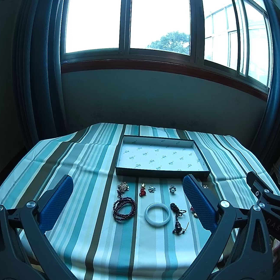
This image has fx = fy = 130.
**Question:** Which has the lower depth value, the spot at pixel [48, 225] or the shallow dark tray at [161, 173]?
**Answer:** The spot at pixel [48, 225].

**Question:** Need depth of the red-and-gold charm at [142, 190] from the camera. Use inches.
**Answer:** 14.4 inches.

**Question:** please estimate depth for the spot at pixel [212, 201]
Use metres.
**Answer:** 0.073 metres.

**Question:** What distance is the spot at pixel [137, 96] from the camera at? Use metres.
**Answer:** 0.922 metres.

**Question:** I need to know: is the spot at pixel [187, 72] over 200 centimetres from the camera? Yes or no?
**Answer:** No.

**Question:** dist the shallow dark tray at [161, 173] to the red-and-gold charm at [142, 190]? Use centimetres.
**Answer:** 8.6 centimetres.

